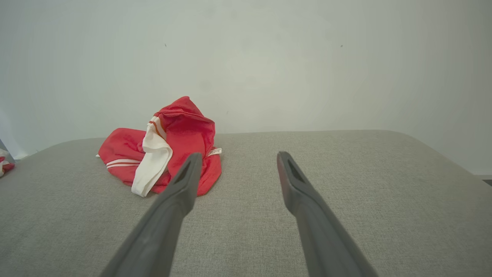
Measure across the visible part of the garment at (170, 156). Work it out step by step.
Real span ≈ 16.7 cm
Endpoints: (121, 181), (214, 135)
Apparent span = sqrt((214 - 121)^2 + (181 - 135)^2) = 104 px
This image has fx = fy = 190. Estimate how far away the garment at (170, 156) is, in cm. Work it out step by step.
Distance from the camera = focal length * real span / apparent span = 190 * 16.7 / 104 = 30.5 cm
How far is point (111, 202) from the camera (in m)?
0.269
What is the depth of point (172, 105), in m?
0.304
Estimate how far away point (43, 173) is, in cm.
36.2
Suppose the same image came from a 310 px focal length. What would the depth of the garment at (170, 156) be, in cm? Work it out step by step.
Distance from the camera = focal length * real span / apparent span = 310 * 16.7 / 104 = 49.8 cm
